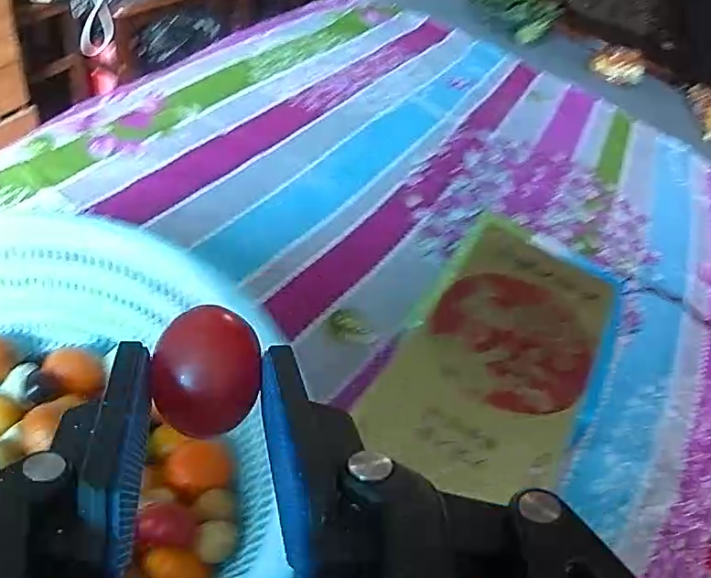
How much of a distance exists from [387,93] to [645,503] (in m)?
0.61

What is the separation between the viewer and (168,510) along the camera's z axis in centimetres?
27.0

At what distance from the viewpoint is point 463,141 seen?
0.72 meters

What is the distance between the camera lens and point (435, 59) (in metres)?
0.88

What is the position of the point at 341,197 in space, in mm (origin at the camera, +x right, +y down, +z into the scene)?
(-14, -97, 592)

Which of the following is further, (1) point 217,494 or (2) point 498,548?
(1) point 217,494

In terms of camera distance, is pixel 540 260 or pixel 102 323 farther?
pixel 540 260

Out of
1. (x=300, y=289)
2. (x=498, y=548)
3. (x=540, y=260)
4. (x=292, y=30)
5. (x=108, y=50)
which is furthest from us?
(x=108, y=50)

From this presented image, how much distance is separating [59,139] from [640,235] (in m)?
0.73

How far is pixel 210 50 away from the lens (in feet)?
2.59

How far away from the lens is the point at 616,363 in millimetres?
510

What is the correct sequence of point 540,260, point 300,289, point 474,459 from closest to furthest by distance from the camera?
point 474,459
point 540,260
point 300,289

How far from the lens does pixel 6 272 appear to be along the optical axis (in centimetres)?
34.6

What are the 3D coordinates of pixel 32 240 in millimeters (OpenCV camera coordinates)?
(-224, -30, 346)

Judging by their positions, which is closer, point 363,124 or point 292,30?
point 363,124

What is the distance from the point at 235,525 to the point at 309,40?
0.77m

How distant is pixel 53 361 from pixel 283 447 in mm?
321

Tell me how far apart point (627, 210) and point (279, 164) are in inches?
18.23

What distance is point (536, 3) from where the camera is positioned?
0.98 m

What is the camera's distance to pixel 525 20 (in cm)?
98.8

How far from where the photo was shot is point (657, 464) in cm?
44.1

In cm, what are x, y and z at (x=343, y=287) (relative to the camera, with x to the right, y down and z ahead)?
(-1.1, -0.1, 50.8)

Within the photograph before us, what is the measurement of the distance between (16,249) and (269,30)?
657mm
